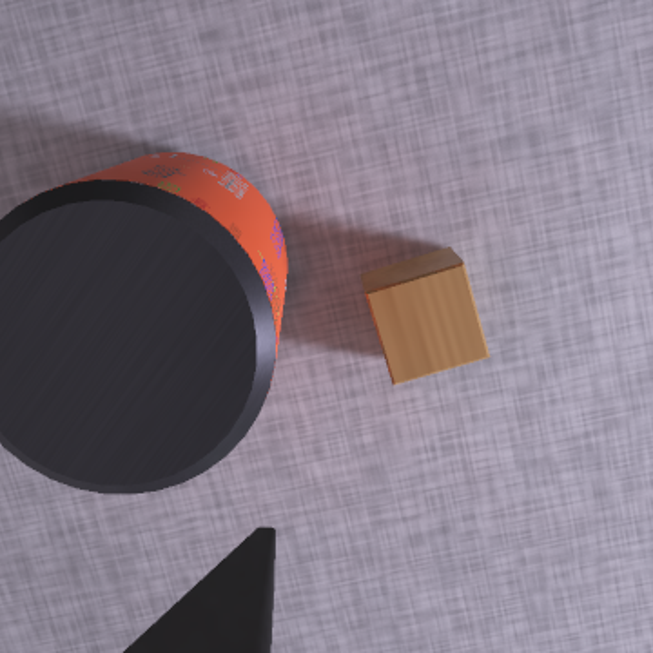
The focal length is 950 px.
Q1. How far forward must the end effector still travel before its fingertips draw level with the can? No need to be exact. Tell me briefly.
A1. 8 centimetres in the pointing direction.

Q2. Determine the left-right offset of point (521, 603) from the fingertips. No need to be exact. Tell me briefly.
A2. Best guess: 5 centimetres right.

Q3. To point my fingers straight at the can, up or down in my image? Tell me briefly.
A3. Direction: up.

Q4. Which horizontal and vertical shift centers the end effector on point (184, 182)? No need to be exact. Tell me briefly.
A4. 6 centimetres left and 5 centimetres up, then it's aligned.

